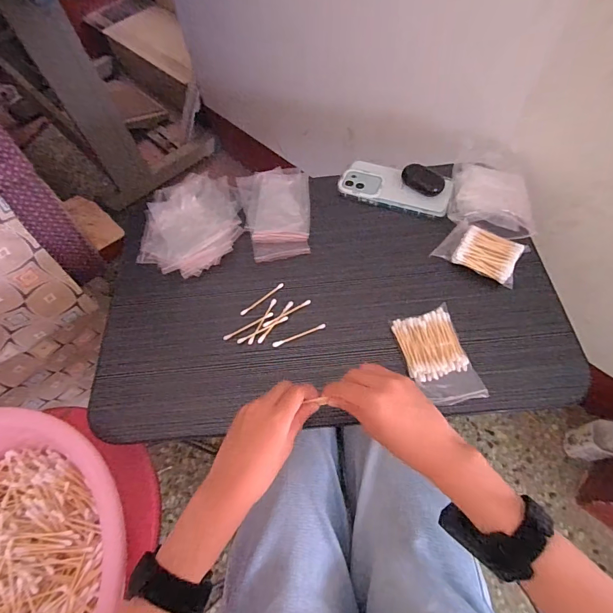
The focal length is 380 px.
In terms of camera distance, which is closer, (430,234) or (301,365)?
(301,365)

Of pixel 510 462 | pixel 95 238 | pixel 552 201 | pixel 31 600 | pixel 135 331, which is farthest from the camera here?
pixel 510 462

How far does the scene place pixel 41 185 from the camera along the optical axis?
0.517m

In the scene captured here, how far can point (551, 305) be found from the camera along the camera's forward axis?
47.2 cm

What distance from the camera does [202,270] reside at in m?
0.530

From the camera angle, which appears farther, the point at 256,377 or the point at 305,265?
the point at 305,265

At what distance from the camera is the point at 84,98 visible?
39.54 inches

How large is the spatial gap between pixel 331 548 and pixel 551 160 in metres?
0.612

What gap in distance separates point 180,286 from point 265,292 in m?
0.119

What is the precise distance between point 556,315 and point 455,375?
0.513 feet

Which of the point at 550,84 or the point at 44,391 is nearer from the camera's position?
the point at 550,84

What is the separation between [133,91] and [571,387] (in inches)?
74.84

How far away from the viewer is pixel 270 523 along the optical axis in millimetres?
417

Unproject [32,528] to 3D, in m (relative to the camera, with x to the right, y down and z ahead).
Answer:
(-0.281, 0.227, 0.385)

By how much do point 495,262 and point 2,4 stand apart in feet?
3.489

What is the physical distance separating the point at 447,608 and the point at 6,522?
45.6 cm

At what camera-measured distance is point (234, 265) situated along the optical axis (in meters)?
0.532

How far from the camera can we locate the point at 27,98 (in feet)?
5.095

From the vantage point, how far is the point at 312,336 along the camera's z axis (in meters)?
0.474

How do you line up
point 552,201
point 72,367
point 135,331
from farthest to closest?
point 72,367
point 552,201
point 135,331

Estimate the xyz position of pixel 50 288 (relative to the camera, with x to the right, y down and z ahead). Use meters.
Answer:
(-0.397, -0.028, 0.581)

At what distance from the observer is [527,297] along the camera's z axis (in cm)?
47.3

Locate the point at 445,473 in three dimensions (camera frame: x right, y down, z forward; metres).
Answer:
(0.115, 0.139, 0.311)
